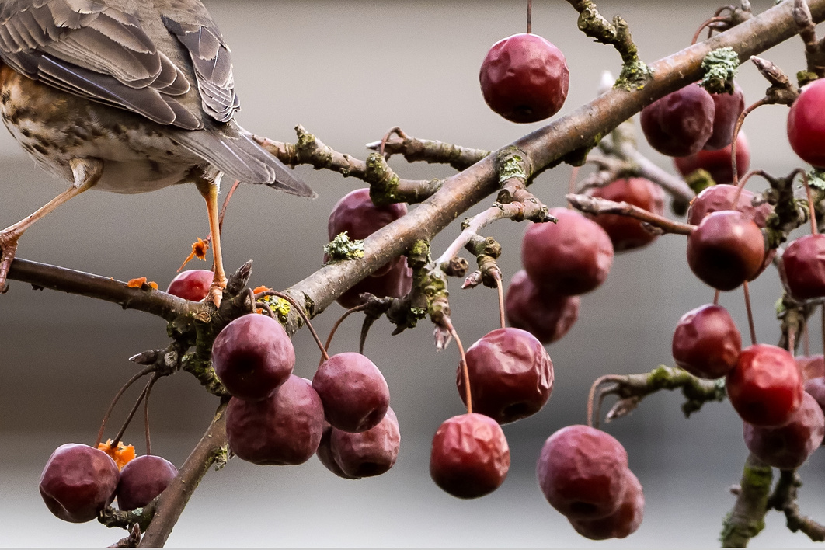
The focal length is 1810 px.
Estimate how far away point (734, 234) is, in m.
0.519
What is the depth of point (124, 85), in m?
0.681
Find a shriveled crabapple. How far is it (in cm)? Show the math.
Position in the image: (566, 253)
Edges: (522, 247), (613, 261)
Size in the image = sqrt((613 - 522)**2 + (261 - 247)**2) = 92 px
Real size ~ 3.1 cm
Distance = focal length * real size / size in the image = 1810 * 3.1 / 92 = 61.0 cm
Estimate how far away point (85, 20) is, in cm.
72.7
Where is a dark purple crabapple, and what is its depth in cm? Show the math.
Position in the image: (583, 472)
Edges: (561, 428), (603, 516)
Size in the image = sqrt((603 - 561)**2 + (516 - 428)**2) = 98 px
Real size ~ 3.0 cm
Distance = focal length * real size / size in the image = 1810 * 3.0 / 98 = 55.4 cm
